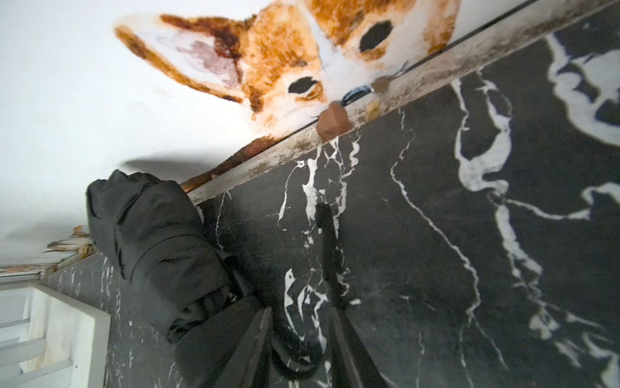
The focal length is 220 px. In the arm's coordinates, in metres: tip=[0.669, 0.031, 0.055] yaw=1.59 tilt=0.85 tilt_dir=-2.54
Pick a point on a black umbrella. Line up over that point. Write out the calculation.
Black umbrella: at (151, 228)
Going straight down, the gripper lands at: (334, 303)
Offset right in the image ≈ -0.111 m
Offset up in the image ≈ 0.040 m
Image right, in the arm's axes = (cos(yaw), sin(yaw)) = (cos(1.59), sin(1.59)) = (-0.019, 1.000)
Image up, in the arm's axes = (-sin(yaw), cos(yaw)) = (-1.000, -0.019)
Move = offset right × image right + offset up × image up = -0.111 × (-0.019, 1.000) + 0.040 × (-1.000, -0.019) = (-0.038, -0.112) m
New position = tip + move = (0.669, 0.031) + (-0.038, -0.112) = (0.631, -0.081) m
Length of the move = √((-0.038)² + (-0.112)²) = 0.118 m
Already lined up (within 0.02 m)? 0.118 ≥ 0.02, so no
